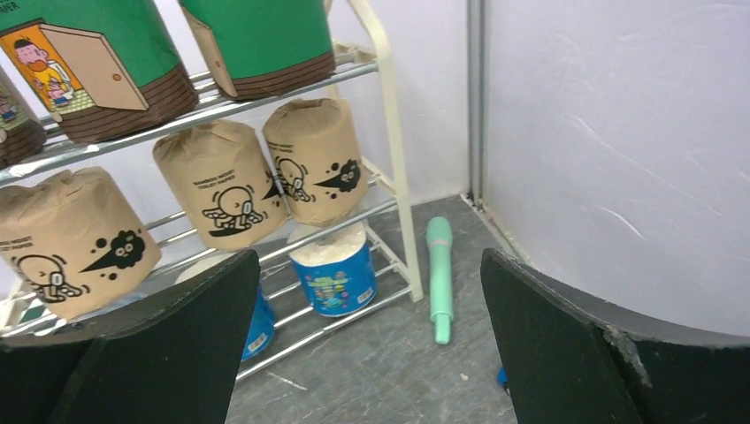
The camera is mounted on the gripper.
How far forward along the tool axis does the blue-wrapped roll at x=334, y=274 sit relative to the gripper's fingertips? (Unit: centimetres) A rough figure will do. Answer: 17
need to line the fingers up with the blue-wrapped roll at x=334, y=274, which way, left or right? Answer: left
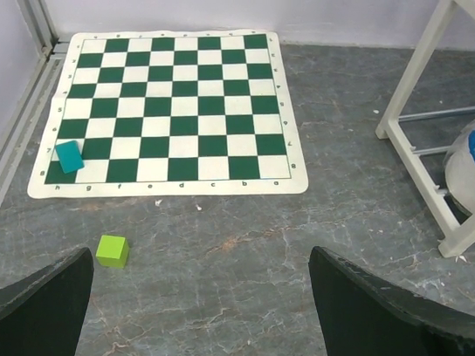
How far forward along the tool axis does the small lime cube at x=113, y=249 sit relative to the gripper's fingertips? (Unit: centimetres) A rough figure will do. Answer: 13
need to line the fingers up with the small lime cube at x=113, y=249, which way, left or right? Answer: left
